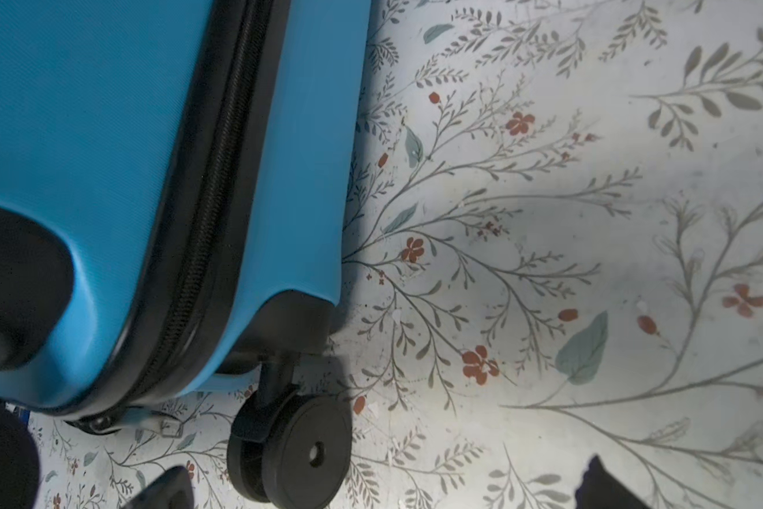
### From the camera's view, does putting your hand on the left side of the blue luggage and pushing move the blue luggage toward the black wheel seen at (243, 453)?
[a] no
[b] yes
b

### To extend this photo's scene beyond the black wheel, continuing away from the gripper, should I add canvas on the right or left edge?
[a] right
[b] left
b

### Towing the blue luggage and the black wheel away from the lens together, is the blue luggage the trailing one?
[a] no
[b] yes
b

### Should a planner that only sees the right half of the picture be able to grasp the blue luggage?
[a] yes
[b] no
b

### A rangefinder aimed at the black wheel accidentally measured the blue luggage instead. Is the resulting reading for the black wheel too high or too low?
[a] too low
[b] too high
a

